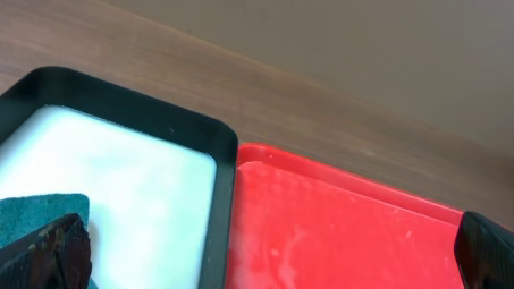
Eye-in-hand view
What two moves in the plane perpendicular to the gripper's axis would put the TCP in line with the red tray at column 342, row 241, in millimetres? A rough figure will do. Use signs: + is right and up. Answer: [66, -202]
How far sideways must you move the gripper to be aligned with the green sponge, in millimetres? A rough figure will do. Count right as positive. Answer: -150
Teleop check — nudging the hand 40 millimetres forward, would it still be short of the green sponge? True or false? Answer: true
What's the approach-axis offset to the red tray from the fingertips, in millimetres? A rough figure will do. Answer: 186
